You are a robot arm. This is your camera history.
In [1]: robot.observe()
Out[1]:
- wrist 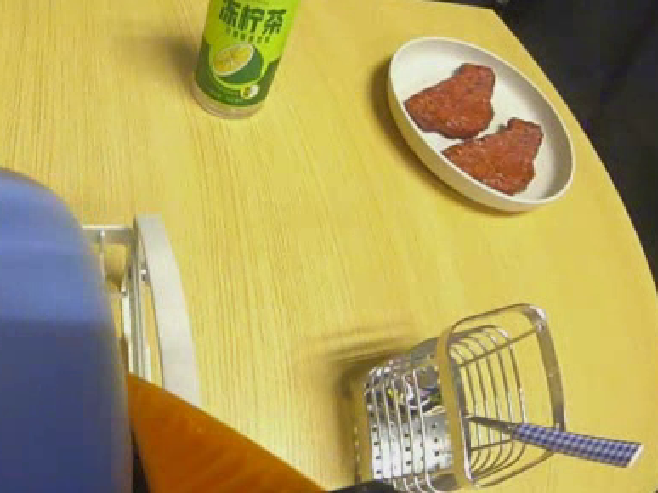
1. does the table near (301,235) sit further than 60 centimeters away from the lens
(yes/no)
no
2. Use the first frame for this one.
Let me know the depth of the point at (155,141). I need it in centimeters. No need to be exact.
38
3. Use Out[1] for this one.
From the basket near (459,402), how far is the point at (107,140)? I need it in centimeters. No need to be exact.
31
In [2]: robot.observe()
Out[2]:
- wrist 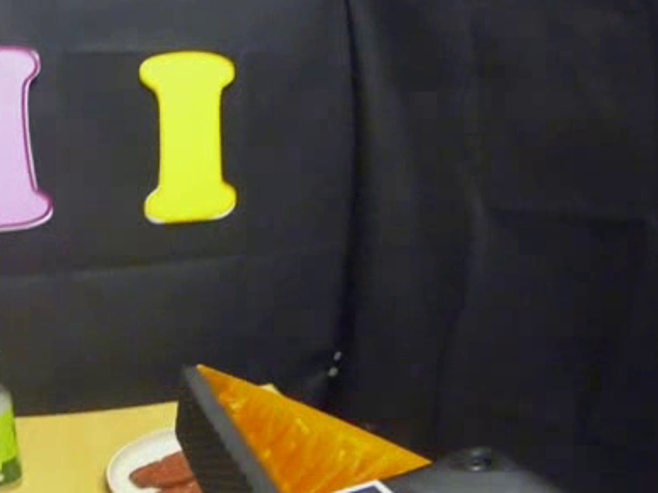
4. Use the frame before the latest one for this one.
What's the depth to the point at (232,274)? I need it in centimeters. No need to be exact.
36
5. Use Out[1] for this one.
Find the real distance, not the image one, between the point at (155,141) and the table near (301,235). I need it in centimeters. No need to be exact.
13
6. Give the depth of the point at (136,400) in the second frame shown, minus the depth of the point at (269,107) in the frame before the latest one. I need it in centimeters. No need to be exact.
43
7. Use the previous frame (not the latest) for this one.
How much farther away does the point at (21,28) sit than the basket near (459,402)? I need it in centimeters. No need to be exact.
14
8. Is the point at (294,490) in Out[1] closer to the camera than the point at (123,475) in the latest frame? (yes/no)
yes
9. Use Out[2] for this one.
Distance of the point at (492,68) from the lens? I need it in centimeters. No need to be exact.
83
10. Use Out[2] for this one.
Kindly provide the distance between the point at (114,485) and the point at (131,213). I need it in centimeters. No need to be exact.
46
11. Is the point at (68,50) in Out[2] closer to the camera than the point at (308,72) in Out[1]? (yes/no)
no
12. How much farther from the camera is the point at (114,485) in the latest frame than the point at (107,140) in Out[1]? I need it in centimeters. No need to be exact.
19
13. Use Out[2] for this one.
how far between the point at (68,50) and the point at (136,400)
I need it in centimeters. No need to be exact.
66
